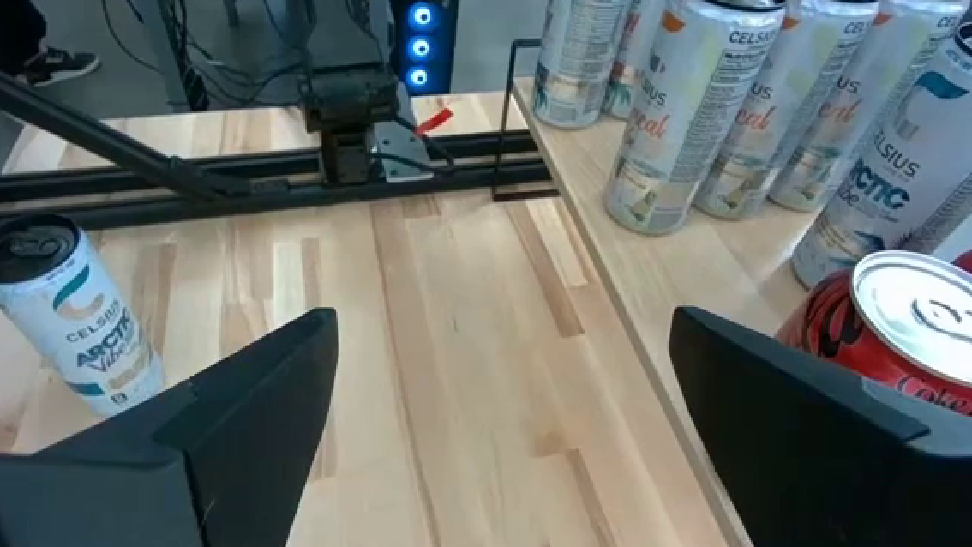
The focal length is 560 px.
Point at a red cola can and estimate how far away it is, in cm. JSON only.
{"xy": [904, 319], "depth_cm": 17.6}
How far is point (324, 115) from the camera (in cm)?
50.5
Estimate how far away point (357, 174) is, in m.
0.572
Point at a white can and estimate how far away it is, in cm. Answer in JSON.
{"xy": [938, 158], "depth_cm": 26.0}
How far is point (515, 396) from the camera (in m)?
0.445
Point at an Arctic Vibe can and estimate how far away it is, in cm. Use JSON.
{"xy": [726, 11], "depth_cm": 26.4}
